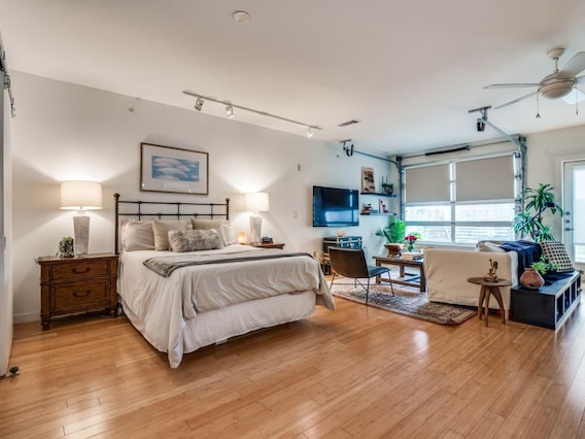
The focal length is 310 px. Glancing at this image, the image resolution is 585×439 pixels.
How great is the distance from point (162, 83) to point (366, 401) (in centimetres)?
377

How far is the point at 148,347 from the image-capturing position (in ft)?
9.07

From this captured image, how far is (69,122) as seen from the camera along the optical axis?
11.9ft

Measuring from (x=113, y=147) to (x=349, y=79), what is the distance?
2.98 meters

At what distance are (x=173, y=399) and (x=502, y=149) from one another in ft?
22.5

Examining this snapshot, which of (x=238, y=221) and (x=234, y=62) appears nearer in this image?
(x=234, y=62)

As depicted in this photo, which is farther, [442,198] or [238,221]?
[442,198]

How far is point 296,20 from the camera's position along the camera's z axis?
2.48 metres

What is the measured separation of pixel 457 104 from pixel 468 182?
9.26 feet

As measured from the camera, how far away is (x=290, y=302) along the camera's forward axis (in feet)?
10.2

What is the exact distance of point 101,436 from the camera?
163 centimetres

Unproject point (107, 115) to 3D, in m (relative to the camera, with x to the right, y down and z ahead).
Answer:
(-2.25, -1.27, 3.87)

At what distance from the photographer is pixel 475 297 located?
11.9 feet

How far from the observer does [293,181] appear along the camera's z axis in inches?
230

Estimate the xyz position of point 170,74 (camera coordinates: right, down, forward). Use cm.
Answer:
(-132, -158, 343)

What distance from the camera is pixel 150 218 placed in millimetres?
4206

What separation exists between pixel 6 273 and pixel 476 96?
5323 mm

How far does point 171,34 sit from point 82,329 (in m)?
2.95

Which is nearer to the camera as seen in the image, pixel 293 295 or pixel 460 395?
pixel 460 395

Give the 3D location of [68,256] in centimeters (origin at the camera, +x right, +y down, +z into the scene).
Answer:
(-236, 39, 337)

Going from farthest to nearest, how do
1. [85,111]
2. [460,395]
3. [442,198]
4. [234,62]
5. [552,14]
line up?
[442,198], [85,111], [234,62], [552,14], [460,395]

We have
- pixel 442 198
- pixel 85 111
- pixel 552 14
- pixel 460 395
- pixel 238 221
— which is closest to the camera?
pixel 460 395

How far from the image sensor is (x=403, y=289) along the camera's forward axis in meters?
4.77
